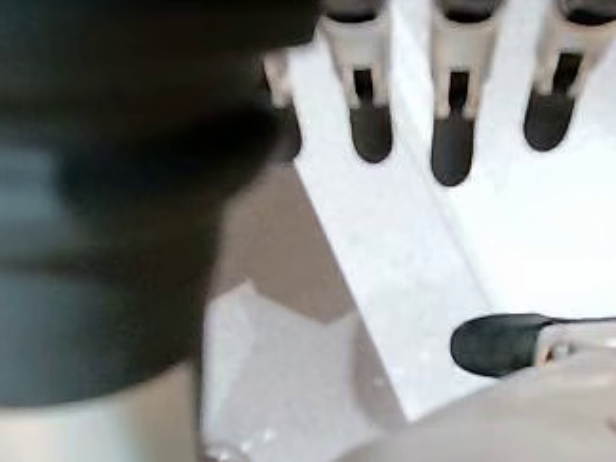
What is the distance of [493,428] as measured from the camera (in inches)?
5.38

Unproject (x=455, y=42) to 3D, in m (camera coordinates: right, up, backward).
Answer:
(0.038, 0.048, -0.157)

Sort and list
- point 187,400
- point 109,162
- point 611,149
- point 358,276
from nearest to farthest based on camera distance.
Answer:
point 109,162, point 187,400, point 611,149, point 358,276

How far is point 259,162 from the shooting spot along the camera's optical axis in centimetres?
7.2

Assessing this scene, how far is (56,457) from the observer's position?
7.7 cm

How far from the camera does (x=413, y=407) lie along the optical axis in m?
0.64

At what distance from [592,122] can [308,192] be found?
327 millimetres

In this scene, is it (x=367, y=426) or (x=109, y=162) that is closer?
(x=109, y=162)

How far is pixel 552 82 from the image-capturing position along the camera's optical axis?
0.15 meters

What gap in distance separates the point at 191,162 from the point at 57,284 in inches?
0.76

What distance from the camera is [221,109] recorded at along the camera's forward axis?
0.07m

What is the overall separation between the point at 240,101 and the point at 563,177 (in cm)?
60.7

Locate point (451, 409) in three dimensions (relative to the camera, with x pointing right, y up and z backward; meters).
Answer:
(0.038, -0.048, -0.154)

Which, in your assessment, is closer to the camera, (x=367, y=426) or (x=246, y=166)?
(x=246, y=166)

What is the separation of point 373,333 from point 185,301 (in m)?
0.61

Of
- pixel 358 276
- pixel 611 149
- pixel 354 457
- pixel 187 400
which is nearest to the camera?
pixel 187 400

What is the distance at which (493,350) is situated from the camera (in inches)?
21.86

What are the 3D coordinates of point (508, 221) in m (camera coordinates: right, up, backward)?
(0.214, 0.011, -0.627)

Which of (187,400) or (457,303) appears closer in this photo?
(187,400)

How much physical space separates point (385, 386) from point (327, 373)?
0.07 m

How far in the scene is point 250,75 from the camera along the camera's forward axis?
0.07 metres

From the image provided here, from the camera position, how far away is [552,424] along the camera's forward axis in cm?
13.8
